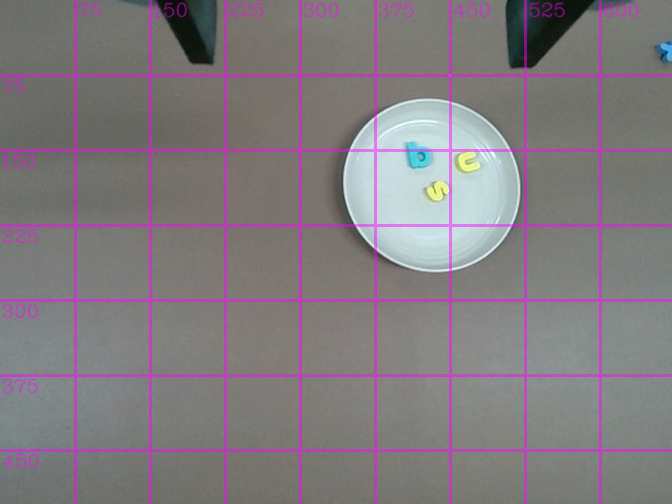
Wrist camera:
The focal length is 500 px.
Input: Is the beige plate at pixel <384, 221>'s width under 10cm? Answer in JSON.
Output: {"value": false}
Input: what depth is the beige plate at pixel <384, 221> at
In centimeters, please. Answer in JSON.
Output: {"value_cm": 56}
